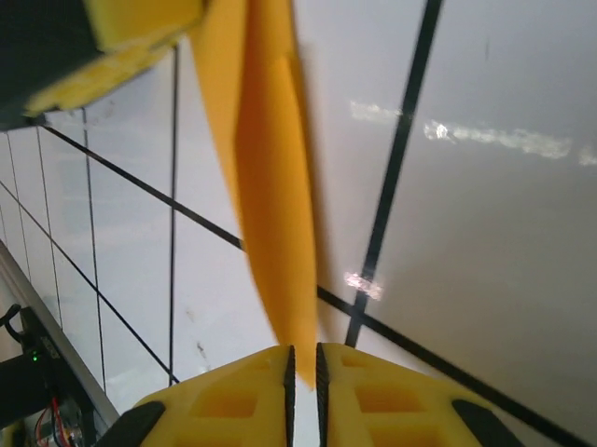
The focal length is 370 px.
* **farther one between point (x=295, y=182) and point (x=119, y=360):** Point (x=119, y=360).
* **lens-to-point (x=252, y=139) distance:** 11 centimetres.
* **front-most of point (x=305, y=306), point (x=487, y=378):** Point (x=487, y=378).
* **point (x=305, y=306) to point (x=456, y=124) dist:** 7 centimetres.
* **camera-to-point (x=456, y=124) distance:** 8 centimetres.
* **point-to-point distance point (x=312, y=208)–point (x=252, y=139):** 3 centimetres.
